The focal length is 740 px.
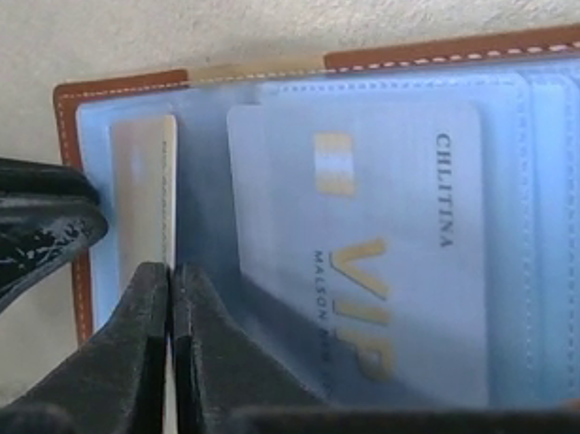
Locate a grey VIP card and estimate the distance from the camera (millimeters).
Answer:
(373, 244), 130 millimeters

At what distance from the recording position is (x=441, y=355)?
12.4cm

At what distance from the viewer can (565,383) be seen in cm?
11.4

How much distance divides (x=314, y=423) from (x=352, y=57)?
10.5 cm

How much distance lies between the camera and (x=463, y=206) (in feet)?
0.39

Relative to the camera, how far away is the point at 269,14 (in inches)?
6.16

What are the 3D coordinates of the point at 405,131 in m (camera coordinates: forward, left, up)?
(0.122, -0.018, 0.014)

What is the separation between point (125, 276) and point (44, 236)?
0.02 meters

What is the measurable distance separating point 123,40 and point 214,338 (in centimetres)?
10.9

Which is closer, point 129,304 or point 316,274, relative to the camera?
point 129,304

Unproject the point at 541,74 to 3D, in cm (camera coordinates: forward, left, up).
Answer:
(10.8, -3.4, 2.0)

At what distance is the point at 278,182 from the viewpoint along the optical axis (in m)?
0.14

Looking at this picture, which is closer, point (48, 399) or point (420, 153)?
point (48, 399)

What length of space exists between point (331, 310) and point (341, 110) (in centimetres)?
3.6

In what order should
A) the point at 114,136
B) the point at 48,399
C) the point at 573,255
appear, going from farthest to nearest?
the point at 114,136
the point at 573,255
the point at 48,399

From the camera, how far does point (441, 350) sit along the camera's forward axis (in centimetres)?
12.4

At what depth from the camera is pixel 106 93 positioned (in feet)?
0.60

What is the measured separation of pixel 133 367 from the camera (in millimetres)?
89
